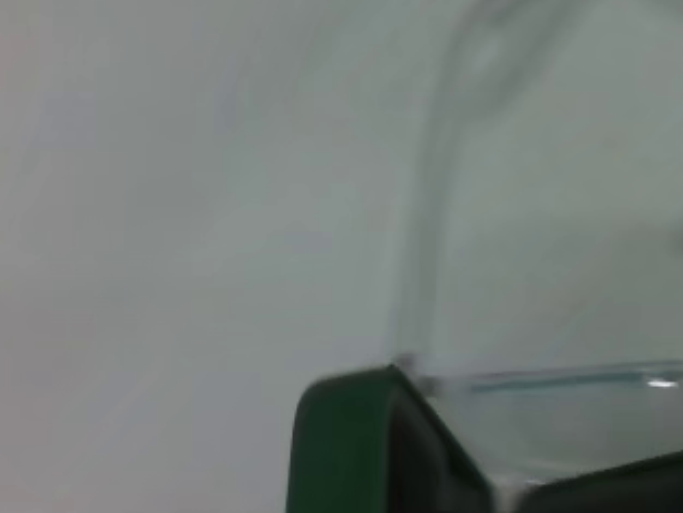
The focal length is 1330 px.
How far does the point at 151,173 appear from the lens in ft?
1.127

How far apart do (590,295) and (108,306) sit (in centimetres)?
11.9

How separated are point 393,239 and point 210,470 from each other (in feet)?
0.213

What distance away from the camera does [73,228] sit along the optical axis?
13.55 inches

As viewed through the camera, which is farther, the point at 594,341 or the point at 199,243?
the point at 199,243

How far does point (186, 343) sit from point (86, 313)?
0.103 feet

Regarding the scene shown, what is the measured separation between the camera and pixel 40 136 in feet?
1.202

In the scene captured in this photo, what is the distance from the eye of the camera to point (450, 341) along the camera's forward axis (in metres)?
0.284

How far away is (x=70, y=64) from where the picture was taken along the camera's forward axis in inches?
14.81

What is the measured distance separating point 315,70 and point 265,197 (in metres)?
0.038

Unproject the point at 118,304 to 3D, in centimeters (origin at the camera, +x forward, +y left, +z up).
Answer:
(32.6, 5.3, -1.1)

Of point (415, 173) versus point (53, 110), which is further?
point (53, 110)

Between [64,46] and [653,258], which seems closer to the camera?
[653,258]

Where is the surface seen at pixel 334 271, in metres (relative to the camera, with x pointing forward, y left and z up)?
(0.306, 0.001, -0.004)

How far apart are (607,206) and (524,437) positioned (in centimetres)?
5.6

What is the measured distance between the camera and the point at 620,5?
31.2 centimetres

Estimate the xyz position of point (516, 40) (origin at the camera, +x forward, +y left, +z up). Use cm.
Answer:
(31.9, -4.2, 5.3)

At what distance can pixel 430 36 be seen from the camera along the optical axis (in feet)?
1.085

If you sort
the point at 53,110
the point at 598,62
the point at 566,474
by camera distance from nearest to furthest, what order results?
the point at 566,474 < the point at 598,62 < the point at 53,110

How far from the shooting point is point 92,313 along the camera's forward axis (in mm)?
327

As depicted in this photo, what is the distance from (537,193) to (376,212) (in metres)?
0.039

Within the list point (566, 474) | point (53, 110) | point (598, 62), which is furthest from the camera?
point (53, 110)

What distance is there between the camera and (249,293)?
31.2 centimetres
